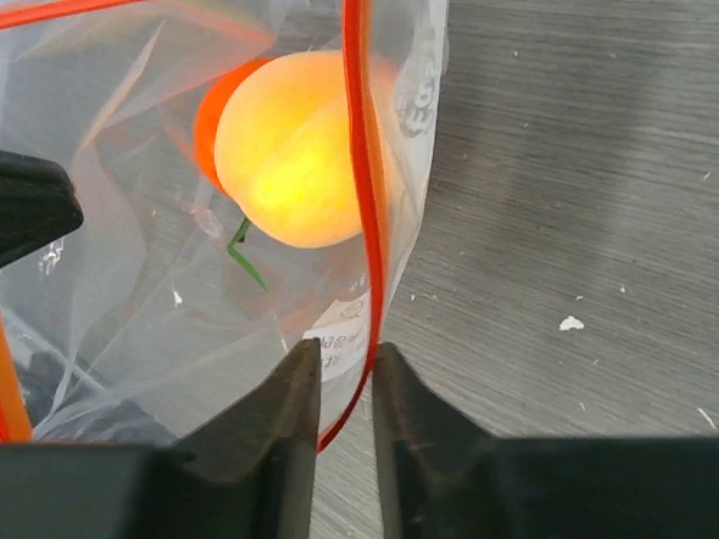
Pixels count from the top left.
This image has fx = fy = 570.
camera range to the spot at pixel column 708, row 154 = 9.0 in
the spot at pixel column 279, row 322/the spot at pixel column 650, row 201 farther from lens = the spot at pixel column 279, row 322
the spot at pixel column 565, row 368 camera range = 10.2 in
